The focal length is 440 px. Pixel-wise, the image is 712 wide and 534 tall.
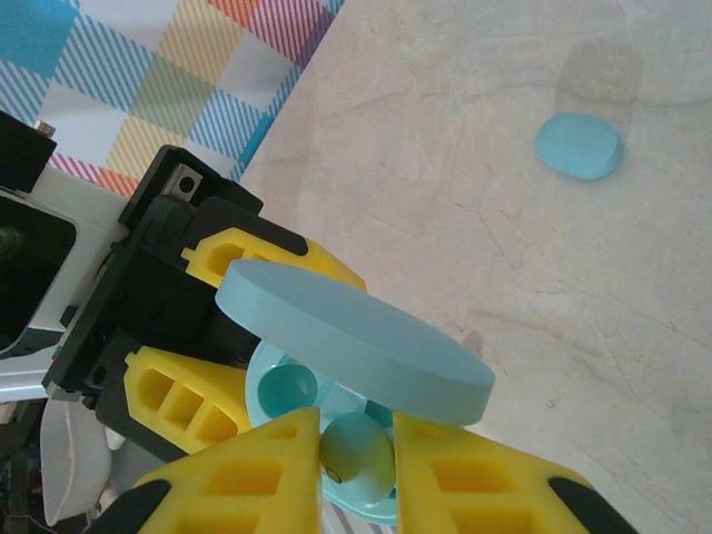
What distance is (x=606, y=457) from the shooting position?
0.285 metres

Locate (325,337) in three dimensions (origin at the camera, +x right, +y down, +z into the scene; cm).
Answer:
(-0.4, 1.1, 7.0)

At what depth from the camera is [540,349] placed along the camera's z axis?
0.326 m

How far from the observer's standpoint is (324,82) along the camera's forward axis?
1.871 ft

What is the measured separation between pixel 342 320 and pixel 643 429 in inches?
11.40

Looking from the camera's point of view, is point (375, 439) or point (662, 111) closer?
point (375, 439)

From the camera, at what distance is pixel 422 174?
433 millimetres

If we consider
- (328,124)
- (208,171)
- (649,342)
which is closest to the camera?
(208,171)

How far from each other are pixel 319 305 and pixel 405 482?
32mm

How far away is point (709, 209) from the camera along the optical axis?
274 mm

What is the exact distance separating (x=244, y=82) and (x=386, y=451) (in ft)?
2.116

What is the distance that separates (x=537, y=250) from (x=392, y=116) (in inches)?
8.96

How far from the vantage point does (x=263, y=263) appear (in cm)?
9.3

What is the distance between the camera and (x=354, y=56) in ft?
1.772

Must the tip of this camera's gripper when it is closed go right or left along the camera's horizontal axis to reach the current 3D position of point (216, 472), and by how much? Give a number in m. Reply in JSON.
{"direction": "left", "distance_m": 0.023}

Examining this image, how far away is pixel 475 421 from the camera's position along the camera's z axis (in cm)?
7.5

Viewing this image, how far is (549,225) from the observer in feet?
1.115

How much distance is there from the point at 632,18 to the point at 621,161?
4.49 inches

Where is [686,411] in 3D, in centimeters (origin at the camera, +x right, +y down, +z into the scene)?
(20.4, 8.6, 26.2)

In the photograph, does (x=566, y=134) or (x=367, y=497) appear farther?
(x=566, y=134)

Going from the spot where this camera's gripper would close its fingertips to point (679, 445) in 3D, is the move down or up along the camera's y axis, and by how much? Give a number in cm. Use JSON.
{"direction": "down", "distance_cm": 7.2}

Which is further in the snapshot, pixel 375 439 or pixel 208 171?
pixel 208 171

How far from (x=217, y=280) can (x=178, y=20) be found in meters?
0.548

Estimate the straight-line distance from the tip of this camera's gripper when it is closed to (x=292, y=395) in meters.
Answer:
0.032

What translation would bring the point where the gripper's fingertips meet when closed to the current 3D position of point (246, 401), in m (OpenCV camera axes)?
(-0.030, 0.001, 0.025)

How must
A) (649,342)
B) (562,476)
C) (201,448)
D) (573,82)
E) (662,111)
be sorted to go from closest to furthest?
1. (562,476)
2. (201,448)
3. (649,342)
4. (662,111)
5. (573,82)

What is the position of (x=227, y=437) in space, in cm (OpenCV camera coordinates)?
(-3.5, 4.9, 12.5)
